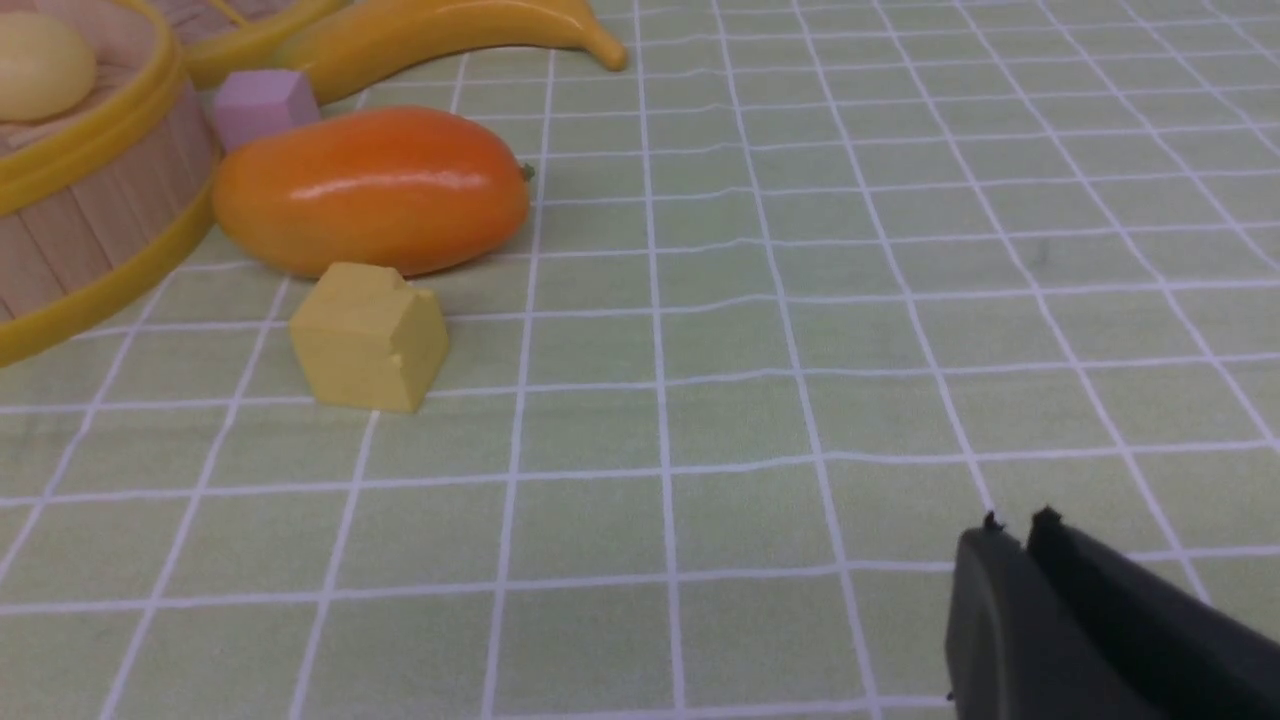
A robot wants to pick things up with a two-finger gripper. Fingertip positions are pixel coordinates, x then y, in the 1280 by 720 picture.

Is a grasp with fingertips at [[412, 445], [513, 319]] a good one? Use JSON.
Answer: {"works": false, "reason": "slips"}

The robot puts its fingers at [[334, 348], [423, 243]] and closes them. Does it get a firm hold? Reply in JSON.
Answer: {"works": false, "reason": "finger_hits_object"}

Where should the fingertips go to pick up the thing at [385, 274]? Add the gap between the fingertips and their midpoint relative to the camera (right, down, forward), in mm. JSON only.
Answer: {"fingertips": [[275, 402], [454, 302]], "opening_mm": 70, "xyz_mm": [-100, -9, 314]}

